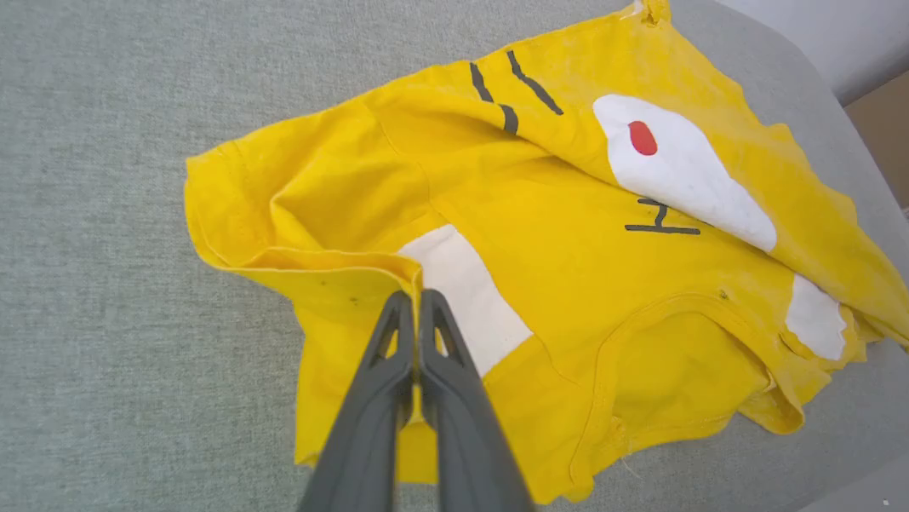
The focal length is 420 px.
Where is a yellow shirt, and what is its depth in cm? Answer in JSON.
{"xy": [572, 286], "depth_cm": 19.8}
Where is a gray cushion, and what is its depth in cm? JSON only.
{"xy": [60, 200], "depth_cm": 13.8}
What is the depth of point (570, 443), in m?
0.172
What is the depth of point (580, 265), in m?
0.203
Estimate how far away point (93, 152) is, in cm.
14.6
